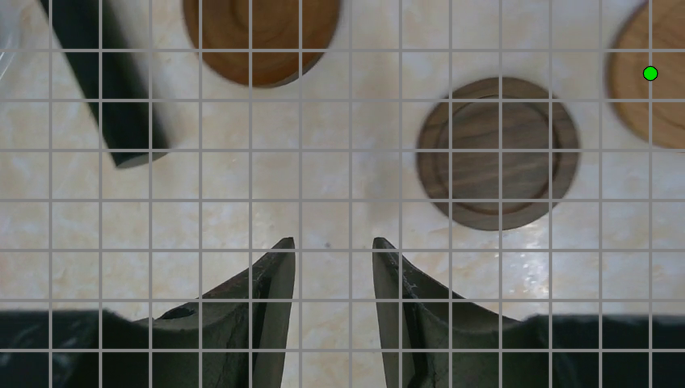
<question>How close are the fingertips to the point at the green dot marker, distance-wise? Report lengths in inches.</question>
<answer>7.5 in</answer>
